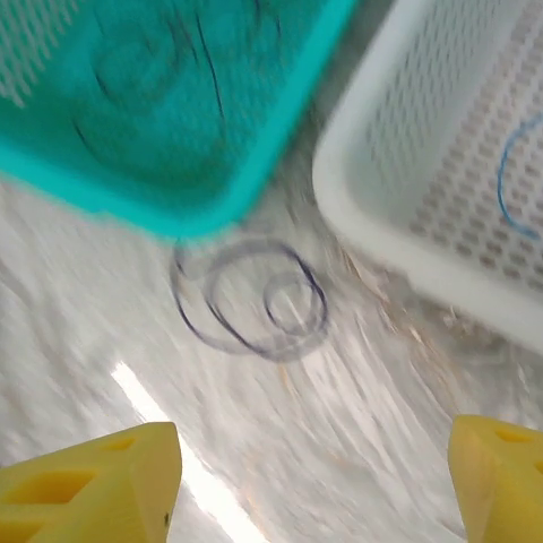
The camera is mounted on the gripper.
<question>Seen through the front of a slide of this image, which side holds the white basket seen at column 398, row 215, left or right? Answer in JSON.</question>
<answer>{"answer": "right"}</answer>
<question>If the teal basket seen at column 183, row 147 must leave the photo by the nearest side, which way does it travel, right or left? Answer in JSON.</question>
<answer>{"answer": "left"}</answer>
